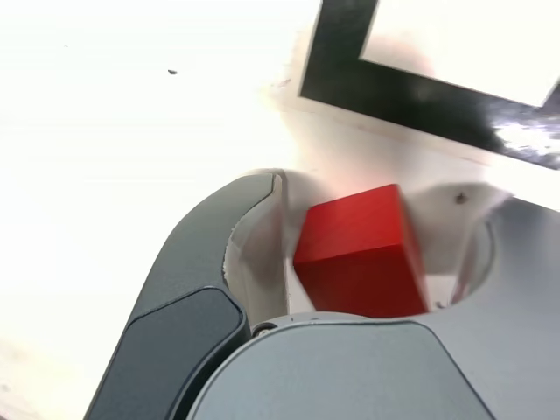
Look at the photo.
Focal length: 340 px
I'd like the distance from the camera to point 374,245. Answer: 11.3 cm
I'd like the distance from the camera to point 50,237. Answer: 21.3 cm
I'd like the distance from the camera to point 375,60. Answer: 11.6 cm
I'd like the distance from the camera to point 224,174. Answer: 15.6 cm
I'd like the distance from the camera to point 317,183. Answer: 14.6 cm
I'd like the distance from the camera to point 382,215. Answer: 12.2 cm
